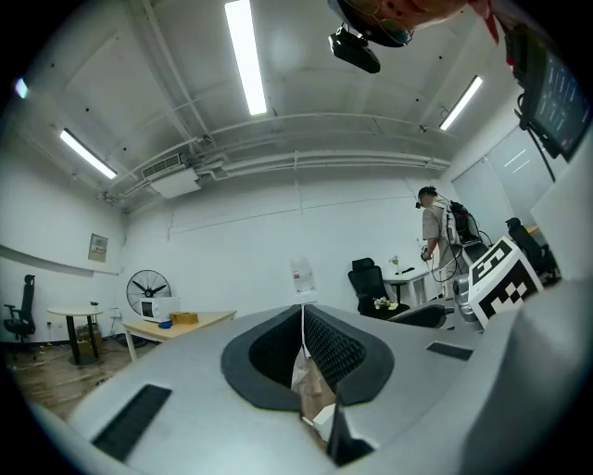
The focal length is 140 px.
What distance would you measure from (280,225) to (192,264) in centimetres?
161.1

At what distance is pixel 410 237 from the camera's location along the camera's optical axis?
218.0cm

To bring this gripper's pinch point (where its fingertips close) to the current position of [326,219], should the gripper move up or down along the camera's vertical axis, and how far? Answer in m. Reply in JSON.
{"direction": "up", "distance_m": 0.340}

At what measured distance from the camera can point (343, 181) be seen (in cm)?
245.9

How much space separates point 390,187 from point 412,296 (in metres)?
2.106

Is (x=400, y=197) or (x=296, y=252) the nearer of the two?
(x=296, y=252)

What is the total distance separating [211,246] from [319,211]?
6.094 ft

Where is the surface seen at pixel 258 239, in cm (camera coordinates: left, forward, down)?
(63.5, 210.6, 4.3)

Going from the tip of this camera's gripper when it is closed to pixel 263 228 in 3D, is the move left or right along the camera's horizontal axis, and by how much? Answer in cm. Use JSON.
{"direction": "left", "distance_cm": 58.3}

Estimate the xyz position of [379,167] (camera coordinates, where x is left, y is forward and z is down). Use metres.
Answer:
(-1.727, 2.621, -1.517)

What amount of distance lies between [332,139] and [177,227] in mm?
3377

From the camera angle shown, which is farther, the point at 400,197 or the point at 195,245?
the point at 400,197

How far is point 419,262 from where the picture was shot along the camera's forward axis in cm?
205.0

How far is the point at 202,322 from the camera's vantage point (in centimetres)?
104.1

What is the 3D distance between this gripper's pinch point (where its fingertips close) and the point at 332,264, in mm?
2005

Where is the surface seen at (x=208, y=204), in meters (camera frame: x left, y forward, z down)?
(1.665, 2.256, -0.594)

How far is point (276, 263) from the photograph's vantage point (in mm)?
2017

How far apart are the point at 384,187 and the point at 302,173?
5.476ft

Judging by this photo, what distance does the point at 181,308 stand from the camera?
1.732 meters

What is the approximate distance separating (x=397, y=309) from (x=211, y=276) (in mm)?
2585

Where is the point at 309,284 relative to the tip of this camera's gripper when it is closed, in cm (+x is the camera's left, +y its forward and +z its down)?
(-11.9, 163.7, 55.9)

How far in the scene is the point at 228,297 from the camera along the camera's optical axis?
72.71 inches

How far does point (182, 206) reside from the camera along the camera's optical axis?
223.8 centimetres

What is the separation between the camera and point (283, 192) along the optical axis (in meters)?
2.350

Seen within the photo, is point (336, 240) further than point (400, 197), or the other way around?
point (400, 197)
